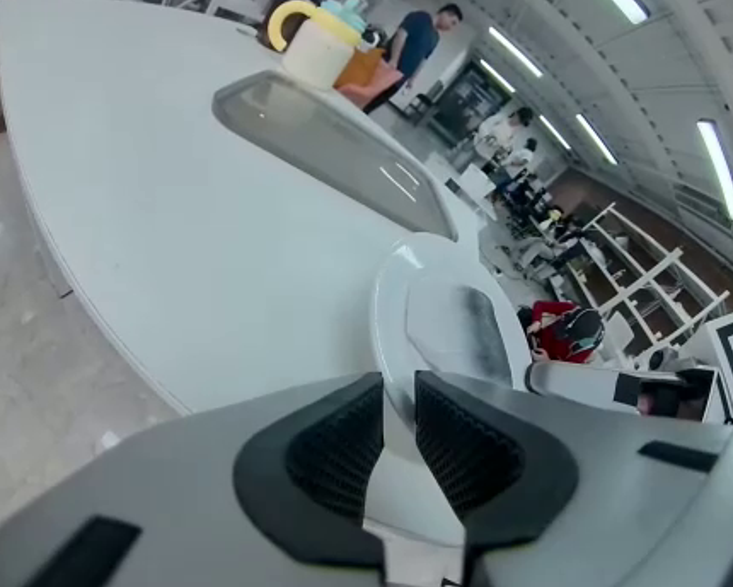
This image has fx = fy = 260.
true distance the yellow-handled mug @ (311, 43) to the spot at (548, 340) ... 174 cm
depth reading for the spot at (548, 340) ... 135 cm
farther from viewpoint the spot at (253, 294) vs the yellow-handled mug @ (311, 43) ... The yellow-handled mug @ (311, 43)
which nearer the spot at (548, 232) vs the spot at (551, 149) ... The spot at (548, 232)
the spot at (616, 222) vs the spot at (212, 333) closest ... The spot at (212, 333)
